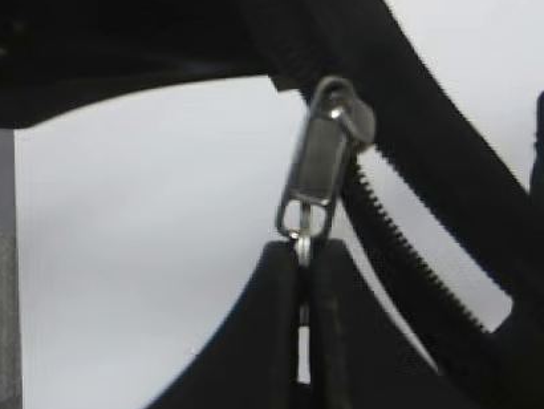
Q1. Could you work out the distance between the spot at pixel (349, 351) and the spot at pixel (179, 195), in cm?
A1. About 35 cm

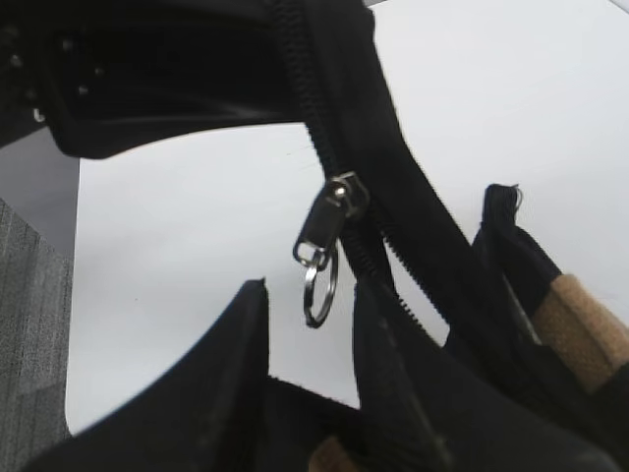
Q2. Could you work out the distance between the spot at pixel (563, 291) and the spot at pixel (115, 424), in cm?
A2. About 11 cm

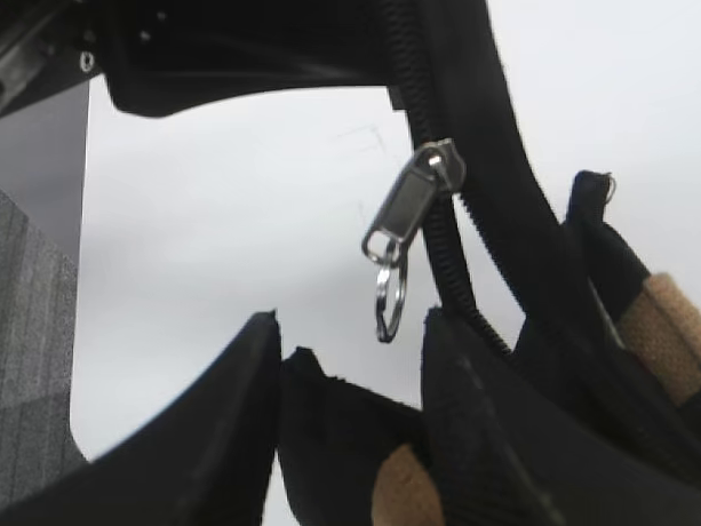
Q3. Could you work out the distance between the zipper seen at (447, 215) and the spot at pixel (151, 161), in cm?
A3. About 41 cm

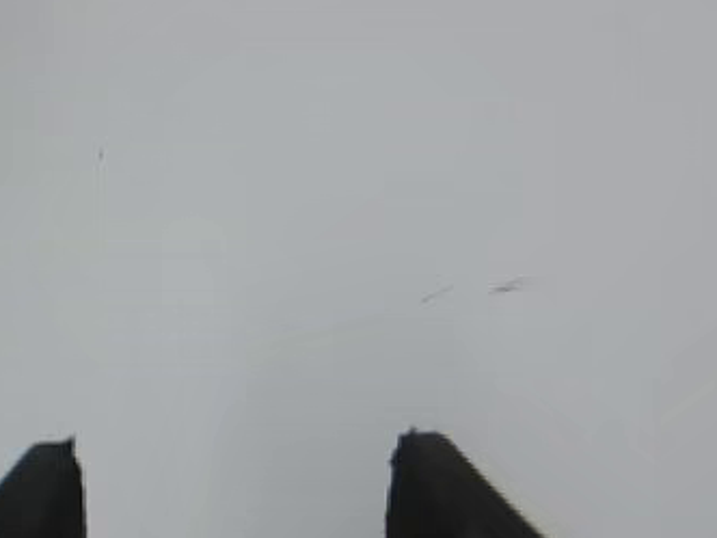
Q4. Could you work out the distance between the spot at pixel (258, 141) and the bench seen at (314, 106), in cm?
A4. About 3 cm

